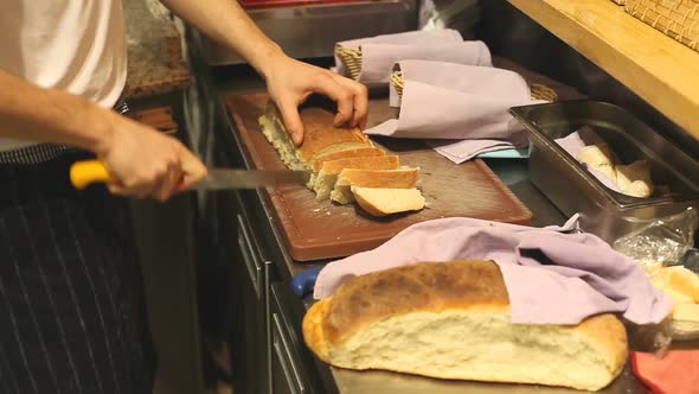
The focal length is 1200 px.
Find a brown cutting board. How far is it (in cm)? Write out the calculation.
Position in the image: (350, 220)
Opposite edges: (255, 165), (530, 213)
Size in the image = √((530 − 255)² + (213 − 165)²) = 279 px
Actual size ≈ 34.3 cm
Depth = focal length × actual size / size in the image = 1200 × 34.3 / 279 = 147.5 cm
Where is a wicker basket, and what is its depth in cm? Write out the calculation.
Position in the image: (533, 88)
Opposite edges: (391, 81), (557, 94)
Size in the image = √((557 − 391)² + (94 − 81)²) = 167 px
Actual size ≈ 23.4 cm
Depth = focal length × actual size / size in the image = 1200 × 23.4 / 167 = 168.1 cm
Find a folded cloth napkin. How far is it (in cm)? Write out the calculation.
Position in the image: (524, 266)
Opposite edges: (332, 262), (669, 298)
Size in the image = √((669 − 332)² + (298 − 262)²) = 339 px
Actual size ≈ 36.2 cm
Depth = focal length × actual size / size in the image = 1200 × 36.2 / 339 = 128.1 cm
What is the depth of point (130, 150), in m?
1.238
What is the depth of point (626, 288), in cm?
125.9
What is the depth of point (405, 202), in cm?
144.3
